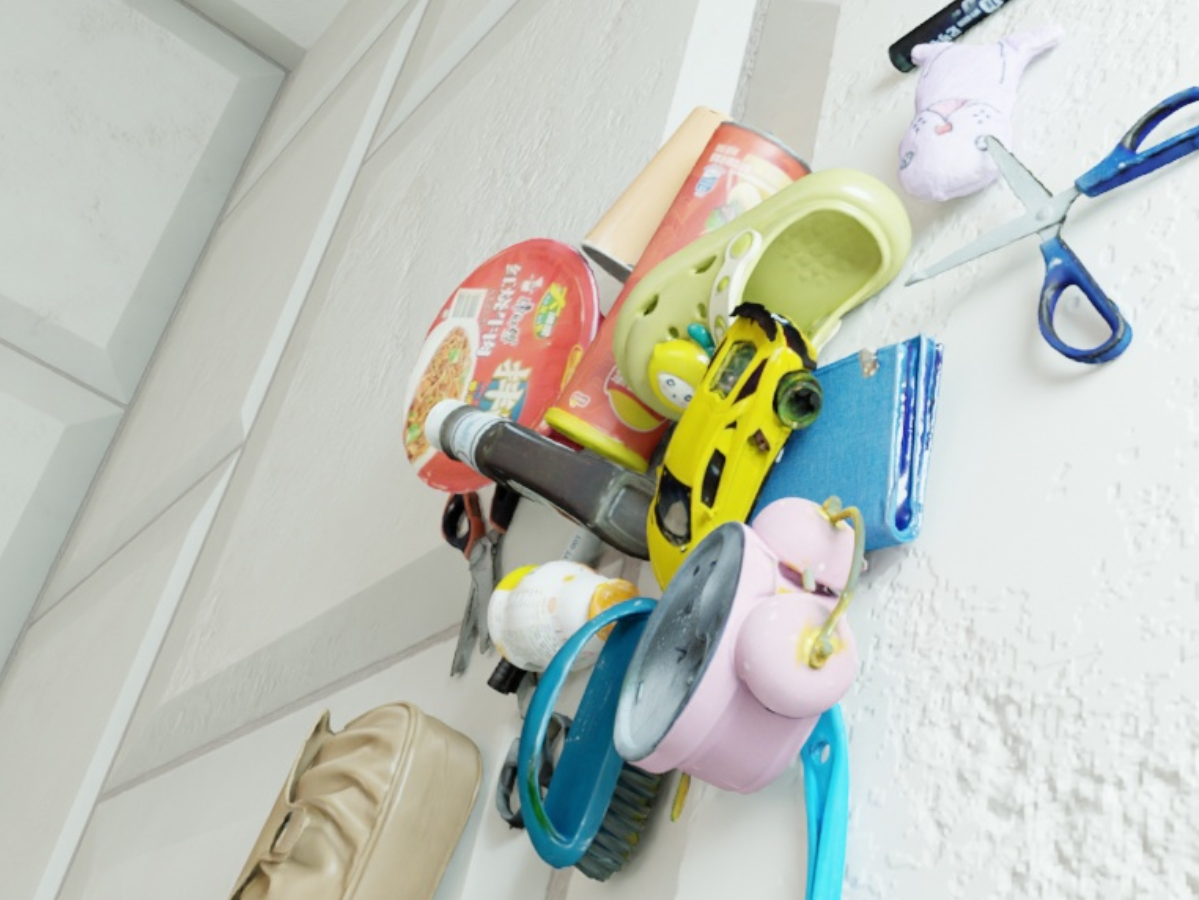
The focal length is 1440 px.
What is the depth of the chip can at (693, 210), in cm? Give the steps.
Edge pixels: (765, 134), (591, 450)
True size across the view ≈ 22.3 cm
Size in pixels = √((765 − 591)² + (450 − 134)²) = 361 px
Depth = focal length × true size / size in pixels = 1440 × 22.3 / 361 = 89.0 cm
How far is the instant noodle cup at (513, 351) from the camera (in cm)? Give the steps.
Edge pixels: (562, 242), (425, 484)
True size across the view ≈ 19.6 cm
Size in pixels = √((562 − 425)² + (484 − 242)²) = 278 px
Depth = focal length × true size / size in pixels = 1440 × 19.6 / 278 = 101.5 cm
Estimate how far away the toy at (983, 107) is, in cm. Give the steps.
Edge pixels: (961, 42), (961, 197)
True size across the view ≈ 8.0 cm
Size in pixels = 197 − 42 = 155 px
Depth = focal length × true size / size in pixels = 1440 × 8.0 / 155 = 74.3 cm
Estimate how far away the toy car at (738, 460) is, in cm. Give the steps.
Edge pixels: (795, 327), (655, 579)
True size across the view ≈ 14.2 cm
Size in pixels = √((795 − 655)² + (579 − 327)²) = 288 px
Depth = focal length × true size / size in pixels = 1440 × 14.2 / 288 = 71.0 cm
